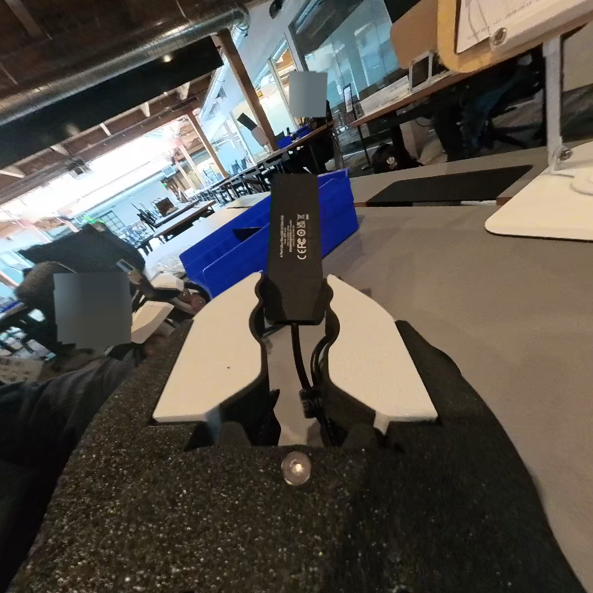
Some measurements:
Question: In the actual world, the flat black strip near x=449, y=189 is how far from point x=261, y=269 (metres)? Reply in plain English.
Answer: Measured in 3D, the distance from the flat black strip near x=449, y=189 to point x=261, y=269 is 0.338 metres.

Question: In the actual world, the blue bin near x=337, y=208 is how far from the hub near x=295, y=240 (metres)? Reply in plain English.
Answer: Measured in 3D, the distance from the blue bin near x=337, y=208 to the hub near x=295, y=240 is 0.290 metres.

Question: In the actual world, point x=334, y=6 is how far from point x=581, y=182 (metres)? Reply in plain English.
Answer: Measured in 3D, the distance from point x=334, y=6 to point x=581, y=182 is 5.596 metres.

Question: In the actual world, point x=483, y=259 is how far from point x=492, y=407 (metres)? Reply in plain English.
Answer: Measured in 3D, the distance from point x=483, y=259 to point x=492, y=407 is 0.162 metres.

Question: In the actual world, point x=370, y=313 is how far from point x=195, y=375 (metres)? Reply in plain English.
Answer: Measured in 3D, the distance from point x=370, y=313 to point x=195, y=375 is 0.065 metres.

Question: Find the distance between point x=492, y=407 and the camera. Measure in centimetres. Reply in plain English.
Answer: The range from the camera to point x=492, y=407 is 15.4 centimetres.

